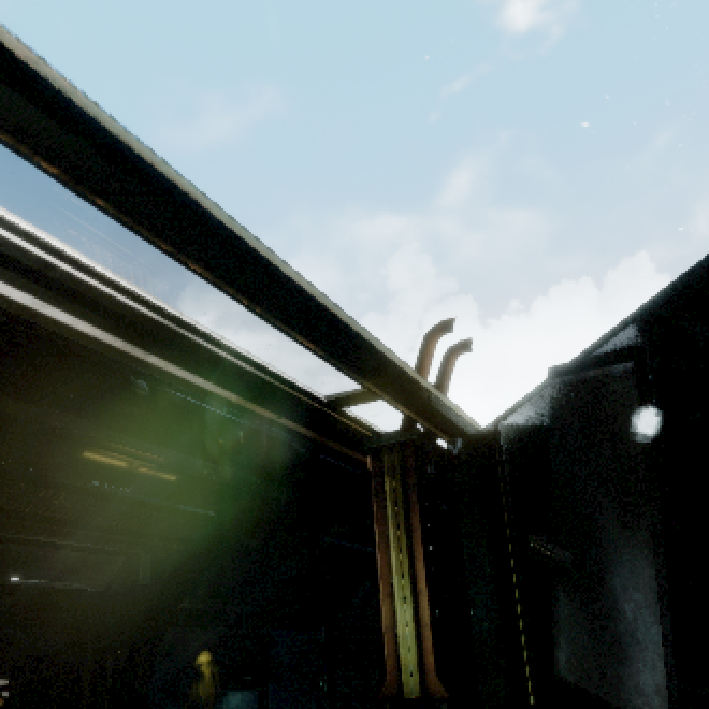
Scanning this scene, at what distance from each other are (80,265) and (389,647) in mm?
1823

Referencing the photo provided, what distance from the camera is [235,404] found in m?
4.05

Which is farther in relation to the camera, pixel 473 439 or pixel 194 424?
pixel 194 424

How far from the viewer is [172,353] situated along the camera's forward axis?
3.34 m

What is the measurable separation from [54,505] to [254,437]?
2208 mm

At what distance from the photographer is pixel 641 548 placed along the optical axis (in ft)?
3.66

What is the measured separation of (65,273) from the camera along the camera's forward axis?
103 inches

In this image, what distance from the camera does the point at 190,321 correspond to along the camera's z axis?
3.06 metres

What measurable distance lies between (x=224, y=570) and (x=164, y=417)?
5.96 m

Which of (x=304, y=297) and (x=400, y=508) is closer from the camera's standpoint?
(x=304, y=297)

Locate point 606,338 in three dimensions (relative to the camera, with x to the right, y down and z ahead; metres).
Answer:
(0.45, -0.02, 1.27)

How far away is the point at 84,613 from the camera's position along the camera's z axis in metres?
8.95

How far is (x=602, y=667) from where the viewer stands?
3.91ft

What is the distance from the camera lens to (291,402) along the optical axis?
4.08 metres

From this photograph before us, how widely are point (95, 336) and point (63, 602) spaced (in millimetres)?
6908

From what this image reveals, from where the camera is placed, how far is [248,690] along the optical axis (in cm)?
1539

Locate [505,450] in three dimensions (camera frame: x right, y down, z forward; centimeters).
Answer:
(36, 24, 165)

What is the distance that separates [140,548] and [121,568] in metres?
0.60

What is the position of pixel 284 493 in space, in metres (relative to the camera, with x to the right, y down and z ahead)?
(-0.97, 1.94, 9.28)

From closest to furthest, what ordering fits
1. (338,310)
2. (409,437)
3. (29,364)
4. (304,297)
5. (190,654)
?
(304,297) → (338,310) → (409,437) → (29,364) → (190,654)

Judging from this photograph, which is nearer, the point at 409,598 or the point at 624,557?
the point at 624,557

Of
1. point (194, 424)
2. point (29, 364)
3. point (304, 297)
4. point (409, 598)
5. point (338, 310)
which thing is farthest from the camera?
point (194, 424)

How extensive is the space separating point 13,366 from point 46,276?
2.23 metres
